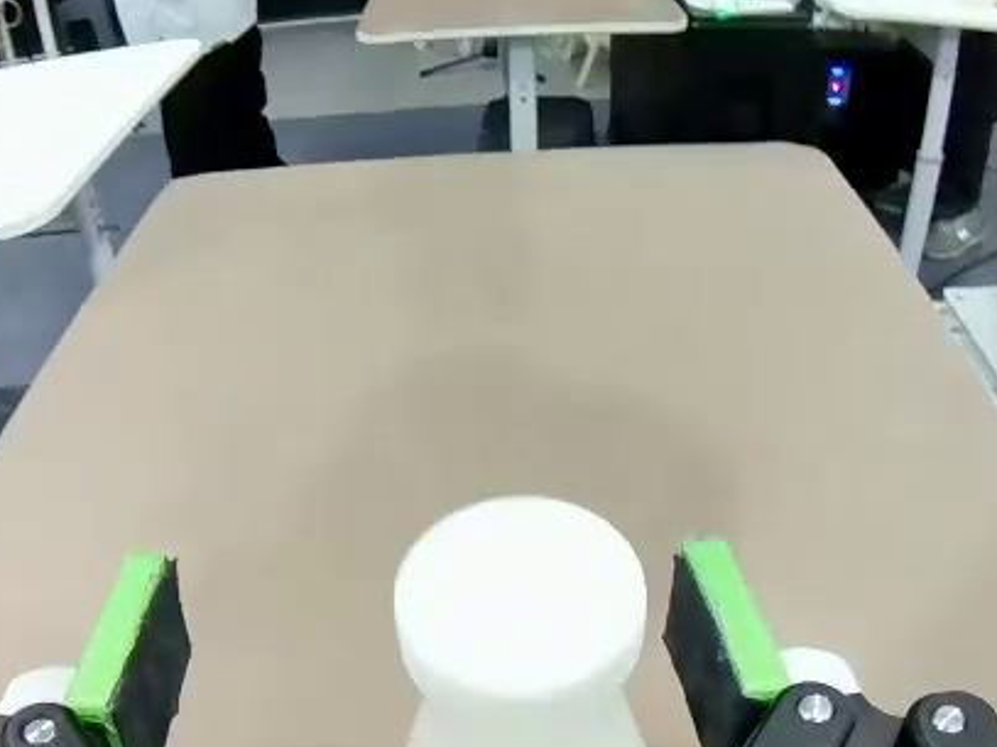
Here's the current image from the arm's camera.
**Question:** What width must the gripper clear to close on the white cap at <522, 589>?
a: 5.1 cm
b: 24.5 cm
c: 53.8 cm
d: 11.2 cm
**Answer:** a

